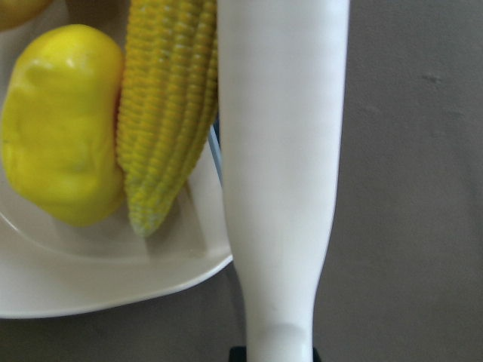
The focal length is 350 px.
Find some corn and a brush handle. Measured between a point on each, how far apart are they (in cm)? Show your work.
Corn: pixel (168, 103), depth ≈ 13.3 cm
Brush handle: pixel (282, 47), depth ≈ 8.7 cm
Difference in the image plane ≈ 3.8 cm
Depth difference = 13.3 − 8.7 = 4.6 cm
Total distance = √(difference in the image plane² + depth difference²) = √(3.8² + 4.6²) = 6.0 cm
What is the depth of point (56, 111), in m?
0.140
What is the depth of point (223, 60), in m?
0.095
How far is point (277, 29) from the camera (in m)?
0.086
